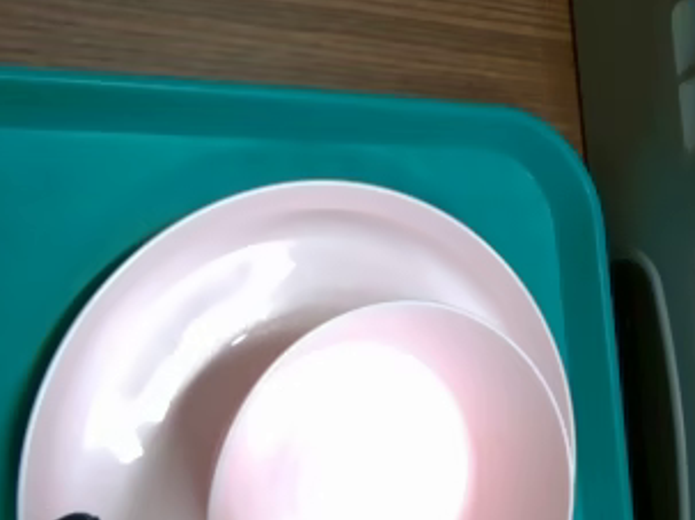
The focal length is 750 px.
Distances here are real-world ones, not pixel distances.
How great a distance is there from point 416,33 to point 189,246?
0.13m

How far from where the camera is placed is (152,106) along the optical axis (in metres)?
0.25

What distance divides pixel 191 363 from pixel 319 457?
0.173 ft

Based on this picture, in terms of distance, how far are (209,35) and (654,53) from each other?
0.563 ft

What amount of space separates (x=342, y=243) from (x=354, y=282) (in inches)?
0.55

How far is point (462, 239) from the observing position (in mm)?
261

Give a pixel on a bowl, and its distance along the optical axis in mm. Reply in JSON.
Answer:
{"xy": [388, 498], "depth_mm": 257}

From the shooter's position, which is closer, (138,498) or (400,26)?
(138,498)

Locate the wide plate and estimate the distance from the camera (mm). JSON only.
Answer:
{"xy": [102, 406], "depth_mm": 223}

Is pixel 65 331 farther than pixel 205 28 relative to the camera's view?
No

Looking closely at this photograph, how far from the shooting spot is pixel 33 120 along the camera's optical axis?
240mm

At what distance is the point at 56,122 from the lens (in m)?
0.24

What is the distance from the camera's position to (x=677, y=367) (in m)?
0.28

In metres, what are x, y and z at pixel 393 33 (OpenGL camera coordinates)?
(0.019, 0.089, -0.296)

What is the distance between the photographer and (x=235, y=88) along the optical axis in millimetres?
252

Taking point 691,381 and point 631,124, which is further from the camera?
point 631,124

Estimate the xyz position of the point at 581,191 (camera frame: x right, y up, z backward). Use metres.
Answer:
(0.097, 0.029, -0.301)

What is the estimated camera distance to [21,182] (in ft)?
0.78

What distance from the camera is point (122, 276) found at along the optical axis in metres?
0.22
